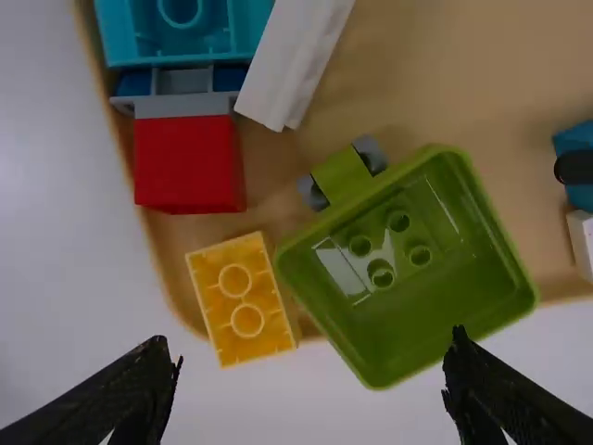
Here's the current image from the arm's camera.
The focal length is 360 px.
Prompt: What is the depth value of the red block at x=188, y=171?
Response: About 120 millimetres.

Prompt: What is the depth value of the brown tray at x=486, y=78?
Response: About 137 millimetres.

Prompt: What is the depth value of the glossy yellow block at x=250, y=326?
Response: About 138 millimetres.

Prompt: Find the gripper-frame vertical offset from the pointing axis to the brown tray at x=486, y=78.
Response: Up 63 millimetres.

Prompt: So is the brown tray at x=486, y=78 left of the fingers, or right of them?
Response: Right.

Prompt: Say whether the arm needs to shift left or right to align with the red block at x=188, y=171.
Response: Left.

Prompt: Vertical misalignment, gripper frame, to the red block at x=188, y=171: how much and which way?
Response: Up 36 millimetres.

Prompt: I need to center on the glossy yellow block at x=250, y=326. Shift left or right?
Response: Left.

